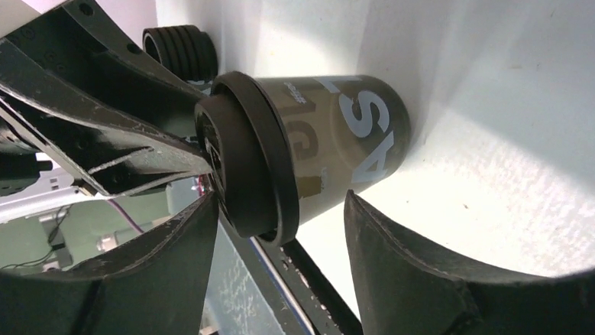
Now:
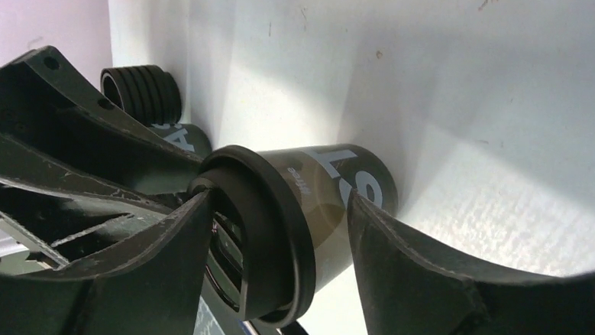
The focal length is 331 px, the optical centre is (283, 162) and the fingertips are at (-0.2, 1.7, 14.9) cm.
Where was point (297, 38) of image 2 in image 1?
out of view
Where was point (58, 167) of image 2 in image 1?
[90, 101]
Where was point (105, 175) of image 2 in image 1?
[131, 112]
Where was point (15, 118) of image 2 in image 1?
[57, 59]
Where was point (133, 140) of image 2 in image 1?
[157, 82]
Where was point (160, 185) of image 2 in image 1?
[182, 126]
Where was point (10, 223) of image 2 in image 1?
[55, 150]
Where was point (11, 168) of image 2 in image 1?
[51, 99]
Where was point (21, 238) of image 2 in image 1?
[64, 163]
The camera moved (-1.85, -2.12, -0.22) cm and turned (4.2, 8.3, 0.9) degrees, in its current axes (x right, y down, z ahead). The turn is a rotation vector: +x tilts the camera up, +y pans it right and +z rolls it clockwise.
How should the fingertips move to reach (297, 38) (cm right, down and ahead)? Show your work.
Match in image 1: out of view, so can't triangulate
Depth ≈ 23.9 cm
Right of the camera = (x - centre x) * depth / focal length = (297 - 283) * 23.9 / 331 = 1.0 cm
Down from the camera = (y - centre y) * depth / focal length = (38 - 162) * 23.9 / 331 = -9.0 cm
From the fingertips = (right, down, depth) - fingertips = (1.0, -9.0, 23.9) - (-0.2, 1.7, 14.9) = (1.2, -10.7, 9.0) cm
Between the fingers? no
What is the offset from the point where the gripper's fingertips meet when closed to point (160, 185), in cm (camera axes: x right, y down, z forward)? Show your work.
Match in image 1: (182, 126)
Lens distortion: small
With the camera's turn undone = (182, 126) rotated by (-4.2, -8.3, -0.9) degrees = (127, 151)
Disparity in y = 151 - 185 = -34 px
Pixels from centre = 151 - 162 = -11 px
Depth = (focal length * move down - pixels from centre * move ahead) / disparity = (331 * (-2.12) - (-11) * (-0.22)) / (-34) = (-701.72 - 2.42) / (-34) = -704.14 / (-34) = 20.7 cm
Right of the camera = (x - centre x) * depth / focal length = (160 - 283) * 20.7 / 331 = -7.7 cm
Down from the camera = (y - centre y) * depth / focal length = (185 - 162) * 20.7 / 331 = 1.4 cm
From the fingertips = (right, down, depth) - fingertips = (-7.7, 1.4, 20.7) - (-0.2, 1.7, 14.9) = (-7.5, -0.3, 5.8) cm
Between the fingers? no
